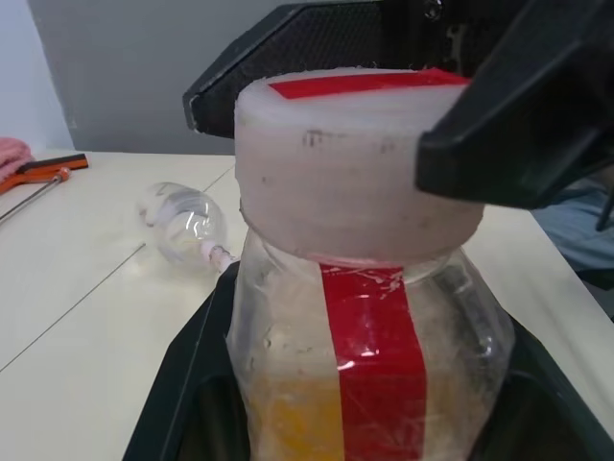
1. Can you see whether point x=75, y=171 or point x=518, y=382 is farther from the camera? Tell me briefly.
Of point x=75, y=171 and point x=518, y=382, the one farther from the camera is point x=75, y=171.
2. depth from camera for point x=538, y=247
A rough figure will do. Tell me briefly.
Point x=538, y=247 lies at roughly 35 cm from the camera.
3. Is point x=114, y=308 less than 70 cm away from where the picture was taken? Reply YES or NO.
YES
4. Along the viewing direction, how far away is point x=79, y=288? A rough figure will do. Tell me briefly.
From the lens, point x=79, y=288 is about 32 cm away.
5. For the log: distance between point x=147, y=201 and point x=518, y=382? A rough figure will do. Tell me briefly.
The vector from point x=147, y=201 to point x=518, y=382 has a length of 32 cm.
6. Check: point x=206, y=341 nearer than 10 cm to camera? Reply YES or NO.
YES
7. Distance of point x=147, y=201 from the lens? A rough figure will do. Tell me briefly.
In camera coordinates, point x=147, y=201 has a depth of 33 cm.
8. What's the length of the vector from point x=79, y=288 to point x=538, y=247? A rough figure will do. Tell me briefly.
The vector from point x=79, y=288 to point x=538, y=247 has a length of 42 cm.
